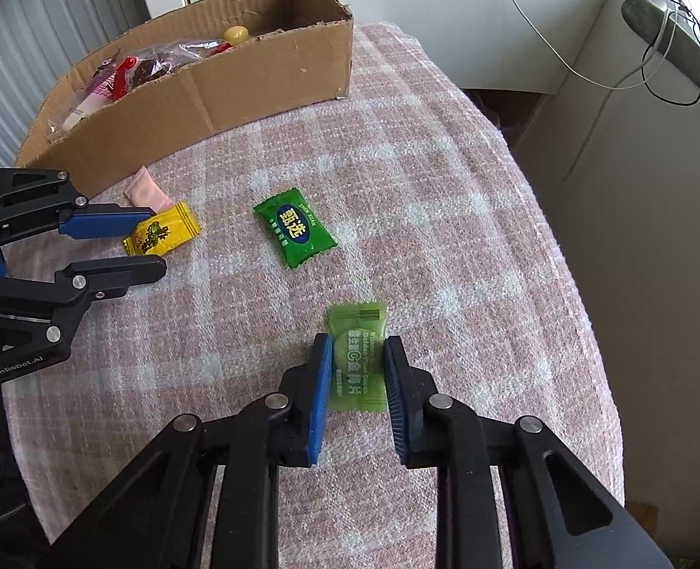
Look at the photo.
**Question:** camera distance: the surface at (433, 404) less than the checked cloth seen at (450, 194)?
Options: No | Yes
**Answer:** Yes

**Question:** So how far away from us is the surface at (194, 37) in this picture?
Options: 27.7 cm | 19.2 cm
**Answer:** 19.2 cm

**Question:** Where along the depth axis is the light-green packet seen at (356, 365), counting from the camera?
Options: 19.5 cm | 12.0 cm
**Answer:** 12.0 cm

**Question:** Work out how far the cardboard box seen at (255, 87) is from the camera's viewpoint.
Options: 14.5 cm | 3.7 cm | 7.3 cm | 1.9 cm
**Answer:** 14.5 cm

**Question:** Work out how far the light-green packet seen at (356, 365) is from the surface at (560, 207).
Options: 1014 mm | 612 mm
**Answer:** 612 mm

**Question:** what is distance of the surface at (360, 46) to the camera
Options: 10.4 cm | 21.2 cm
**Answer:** 21.2 cm

